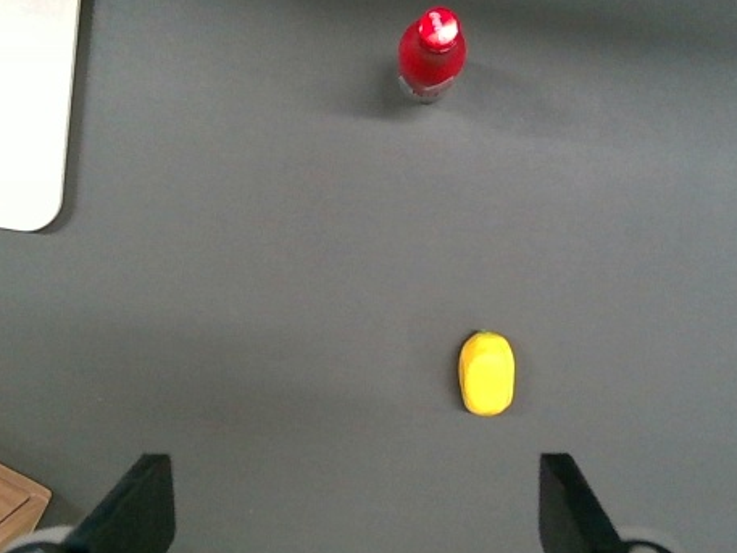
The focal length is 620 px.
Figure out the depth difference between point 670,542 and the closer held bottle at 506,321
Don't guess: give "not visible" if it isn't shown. not visible
